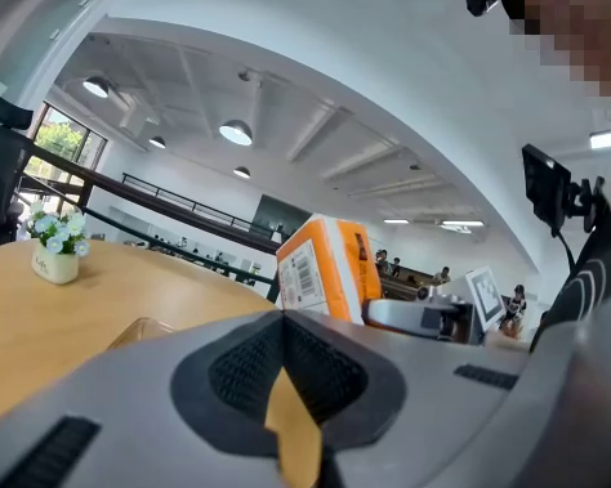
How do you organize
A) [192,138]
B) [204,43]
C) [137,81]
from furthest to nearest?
[192,138] → [137,81] → [204,43]

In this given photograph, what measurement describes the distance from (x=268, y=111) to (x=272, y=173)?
1775 mm

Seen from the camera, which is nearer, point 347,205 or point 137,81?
point 137,81

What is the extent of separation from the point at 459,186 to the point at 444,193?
107.78 inches

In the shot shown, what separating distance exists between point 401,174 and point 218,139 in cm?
420.0

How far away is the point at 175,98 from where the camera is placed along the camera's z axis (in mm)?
2491

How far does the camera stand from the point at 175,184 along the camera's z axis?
386.4 cm

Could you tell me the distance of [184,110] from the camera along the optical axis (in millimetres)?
2850

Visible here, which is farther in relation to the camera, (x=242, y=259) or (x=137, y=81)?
(x=242, y=259)

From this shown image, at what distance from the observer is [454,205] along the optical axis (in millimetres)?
3732

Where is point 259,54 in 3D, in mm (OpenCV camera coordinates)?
(-206, -956, 692)

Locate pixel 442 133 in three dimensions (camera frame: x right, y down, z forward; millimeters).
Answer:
(945, -700, 1054)

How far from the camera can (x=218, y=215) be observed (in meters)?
4.316

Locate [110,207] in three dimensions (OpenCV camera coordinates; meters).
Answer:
(-4.461, -0.687, 3.124)

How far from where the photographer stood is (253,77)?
169.9 centimetres

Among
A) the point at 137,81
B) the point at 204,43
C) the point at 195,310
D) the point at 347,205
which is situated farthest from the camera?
the point at 347,205

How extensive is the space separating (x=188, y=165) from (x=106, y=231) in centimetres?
250.1

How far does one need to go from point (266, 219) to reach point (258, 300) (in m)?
4.276

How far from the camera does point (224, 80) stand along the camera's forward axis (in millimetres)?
2101

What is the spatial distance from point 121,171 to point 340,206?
5687 mm

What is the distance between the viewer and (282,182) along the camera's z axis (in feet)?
15.260

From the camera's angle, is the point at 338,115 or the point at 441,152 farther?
the point at 338,115

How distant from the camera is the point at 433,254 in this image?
4.758 m
